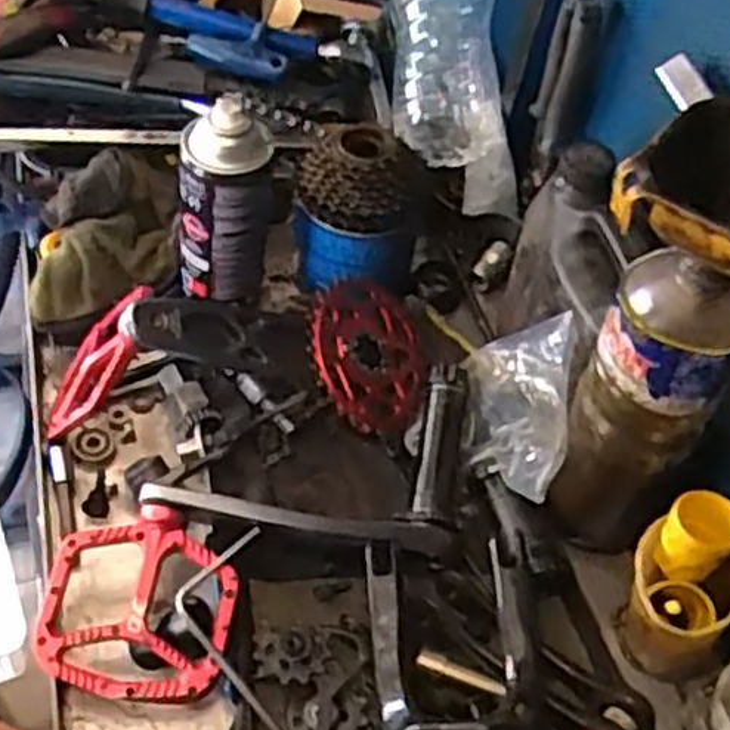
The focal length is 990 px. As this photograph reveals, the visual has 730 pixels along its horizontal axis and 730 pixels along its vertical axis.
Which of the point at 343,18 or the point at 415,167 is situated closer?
the point at 415,167

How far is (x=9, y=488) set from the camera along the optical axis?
1.57 meters

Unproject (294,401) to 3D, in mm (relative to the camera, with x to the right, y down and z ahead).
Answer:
(-50, 26, 697)

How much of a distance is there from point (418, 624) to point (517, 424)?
0.492 feet

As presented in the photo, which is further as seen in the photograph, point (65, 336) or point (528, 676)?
point (65, 336)

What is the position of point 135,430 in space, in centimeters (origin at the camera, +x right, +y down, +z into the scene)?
(-17.1, 4.9, 72.1)

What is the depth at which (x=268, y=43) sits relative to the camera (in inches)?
32.51

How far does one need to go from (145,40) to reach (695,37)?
469 millimetres

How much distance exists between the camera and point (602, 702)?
58.9cm

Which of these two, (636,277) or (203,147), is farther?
(203,147)

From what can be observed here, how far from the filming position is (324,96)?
86.1cm

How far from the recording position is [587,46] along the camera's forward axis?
27.99 inches

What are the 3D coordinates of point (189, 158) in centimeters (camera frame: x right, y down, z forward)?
(-12.2, -14.4, 68.1)

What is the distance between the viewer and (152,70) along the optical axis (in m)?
0.79

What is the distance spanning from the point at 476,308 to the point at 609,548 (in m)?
0.24

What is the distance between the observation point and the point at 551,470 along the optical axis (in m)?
0.63

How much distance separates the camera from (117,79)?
783 millimetres

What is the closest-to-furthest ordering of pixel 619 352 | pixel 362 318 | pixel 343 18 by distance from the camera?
1. pixel 619 352
2. pixel 362 318
3. pixel 343 18

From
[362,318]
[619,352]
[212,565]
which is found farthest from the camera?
[362,318]

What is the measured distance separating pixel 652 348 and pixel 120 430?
38.1 cm

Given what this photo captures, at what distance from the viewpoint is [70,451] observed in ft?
2.23

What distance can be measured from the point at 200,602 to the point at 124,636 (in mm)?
53

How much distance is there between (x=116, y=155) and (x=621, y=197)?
46.0cm
